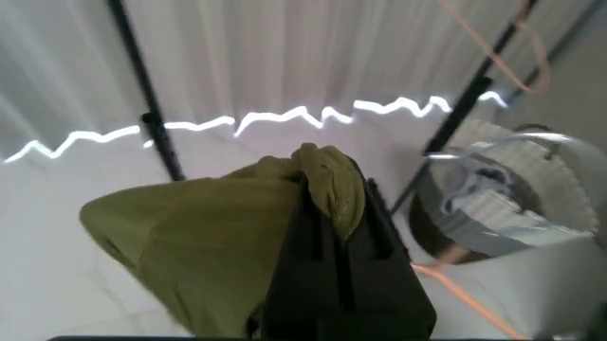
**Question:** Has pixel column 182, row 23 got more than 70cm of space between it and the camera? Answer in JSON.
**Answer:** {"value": true}

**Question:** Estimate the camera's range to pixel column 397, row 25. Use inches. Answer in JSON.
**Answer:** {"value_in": 50.7}

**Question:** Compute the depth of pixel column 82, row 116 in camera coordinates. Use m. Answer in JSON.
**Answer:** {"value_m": 1.308}

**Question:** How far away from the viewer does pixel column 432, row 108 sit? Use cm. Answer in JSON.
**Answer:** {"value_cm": 175.3}

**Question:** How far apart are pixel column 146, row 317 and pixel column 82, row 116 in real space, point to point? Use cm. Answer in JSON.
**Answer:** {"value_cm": 89.3}

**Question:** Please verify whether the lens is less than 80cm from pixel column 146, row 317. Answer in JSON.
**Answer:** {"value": false}

